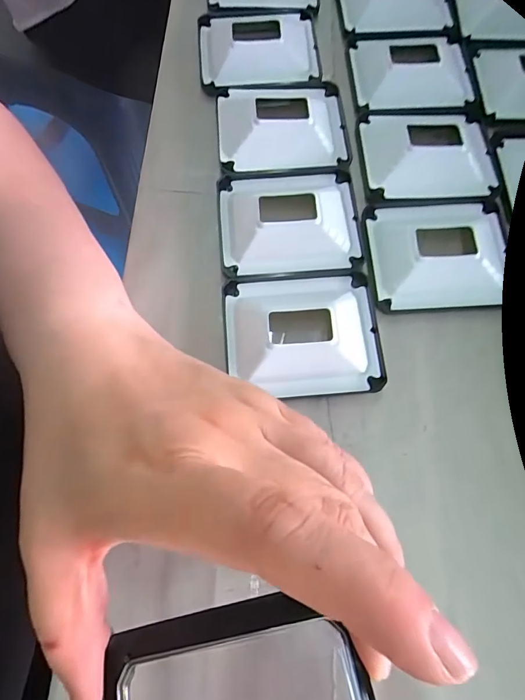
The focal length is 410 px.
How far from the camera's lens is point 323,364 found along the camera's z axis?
20.9 cm

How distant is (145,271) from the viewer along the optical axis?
0.823ft

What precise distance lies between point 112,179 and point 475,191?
0.726 metres

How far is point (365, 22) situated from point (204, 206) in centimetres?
18.5

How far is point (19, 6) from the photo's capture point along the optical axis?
53.1 cm

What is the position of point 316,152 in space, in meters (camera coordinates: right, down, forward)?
(0.033, -0.118, 0.248)

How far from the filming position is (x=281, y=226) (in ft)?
0.745

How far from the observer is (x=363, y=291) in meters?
0.227

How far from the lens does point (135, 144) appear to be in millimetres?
716

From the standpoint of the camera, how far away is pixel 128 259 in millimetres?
246

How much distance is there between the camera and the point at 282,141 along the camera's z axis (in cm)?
24.6

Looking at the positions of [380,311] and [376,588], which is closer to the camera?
[376,588]

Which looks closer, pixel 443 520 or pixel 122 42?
pixel 443 520

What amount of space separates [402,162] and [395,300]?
0.086 meters

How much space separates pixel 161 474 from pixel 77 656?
66mm

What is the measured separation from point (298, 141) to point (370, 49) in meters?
0.111

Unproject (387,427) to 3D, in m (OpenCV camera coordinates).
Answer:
(0.062, 0.039, 0.205)

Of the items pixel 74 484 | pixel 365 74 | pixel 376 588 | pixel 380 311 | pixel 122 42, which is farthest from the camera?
pixel 122 42

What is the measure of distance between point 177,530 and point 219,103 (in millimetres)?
267

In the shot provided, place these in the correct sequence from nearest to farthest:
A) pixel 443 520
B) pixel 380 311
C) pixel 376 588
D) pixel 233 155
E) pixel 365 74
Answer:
pixel 376 588 < pixel 443 520 < pixel 380 311 < pixel 233 155 < pixel 365 74

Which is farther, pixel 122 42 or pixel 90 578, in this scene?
pixel 122 42

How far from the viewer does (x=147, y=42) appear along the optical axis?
50.2 cm

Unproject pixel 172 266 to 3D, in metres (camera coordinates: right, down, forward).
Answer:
(-0.055, -0.052, 0.255)
